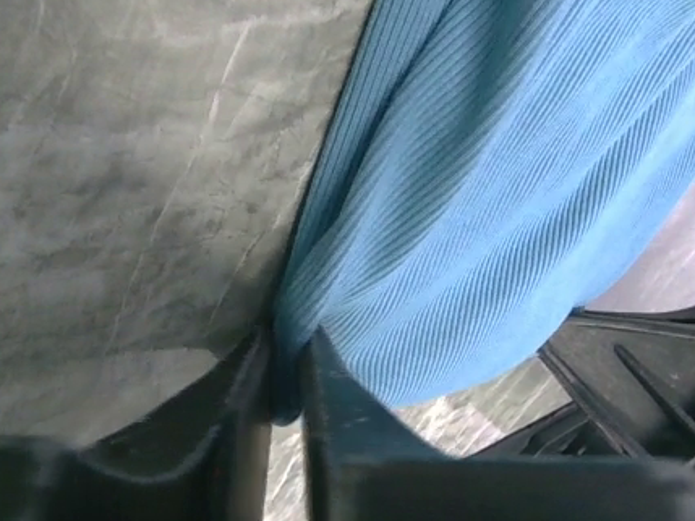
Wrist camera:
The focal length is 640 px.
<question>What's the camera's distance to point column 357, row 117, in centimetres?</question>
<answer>~12.7 centimetres</answer>
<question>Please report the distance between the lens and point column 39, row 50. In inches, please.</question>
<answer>~3.2 inches</answer>
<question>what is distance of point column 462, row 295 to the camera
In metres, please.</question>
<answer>~0.185 metres</answer>
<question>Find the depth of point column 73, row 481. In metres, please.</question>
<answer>~0.036 metres</answer>
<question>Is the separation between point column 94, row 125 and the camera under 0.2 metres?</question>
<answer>yep</answer>
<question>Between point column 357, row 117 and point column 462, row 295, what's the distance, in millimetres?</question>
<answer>~77 millimetres</answer>
